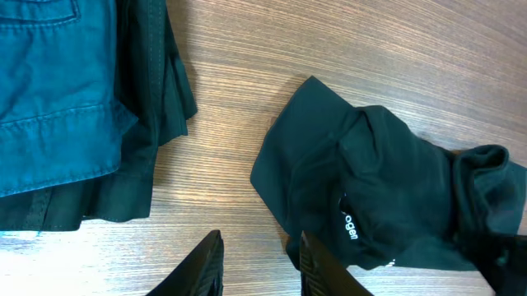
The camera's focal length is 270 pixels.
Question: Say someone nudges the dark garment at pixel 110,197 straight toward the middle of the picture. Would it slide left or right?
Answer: right

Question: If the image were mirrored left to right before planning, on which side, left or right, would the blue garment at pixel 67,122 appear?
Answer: right

